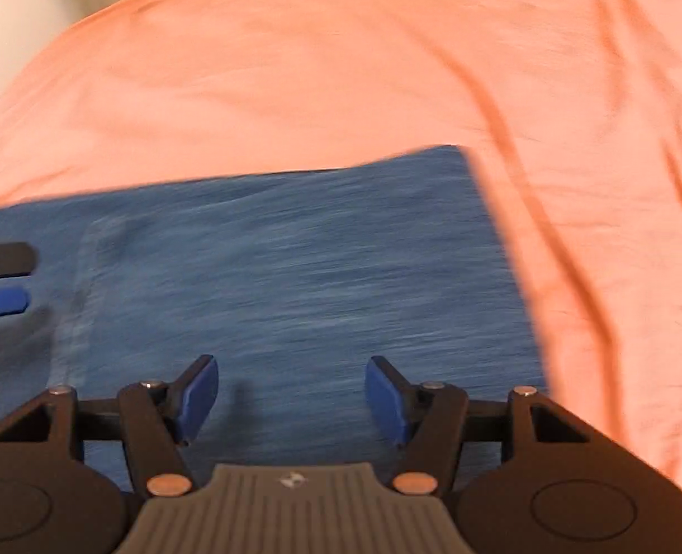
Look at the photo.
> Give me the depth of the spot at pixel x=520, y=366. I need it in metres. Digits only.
0.208
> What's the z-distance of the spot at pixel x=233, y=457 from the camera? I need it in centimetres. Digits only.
19.3
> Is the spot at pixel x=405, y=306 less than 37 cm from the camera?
yep
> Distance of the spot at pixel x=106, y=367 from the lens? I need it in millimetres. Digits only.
231
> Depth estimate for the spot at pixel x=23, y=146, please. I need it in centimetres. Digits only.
40.9
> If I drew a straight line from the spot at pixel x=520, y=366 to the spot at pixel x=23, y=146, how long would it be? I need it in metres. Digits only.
0.589
